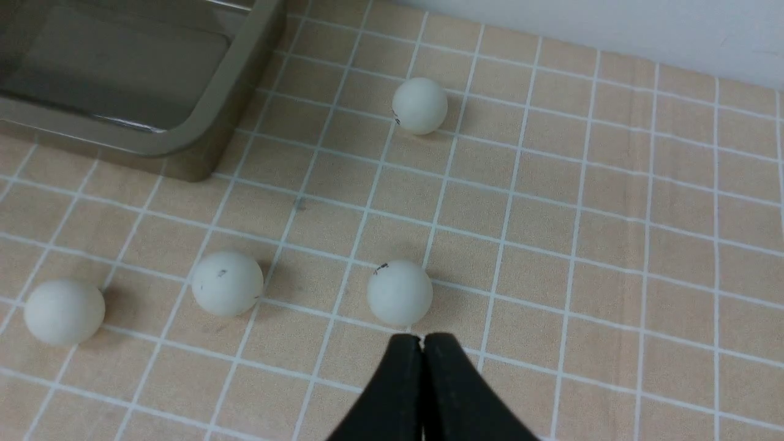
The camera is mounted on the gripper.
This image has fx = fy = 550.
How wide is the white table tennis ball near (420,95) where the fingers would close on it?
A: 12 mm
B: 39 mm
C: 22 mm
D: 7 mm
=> B
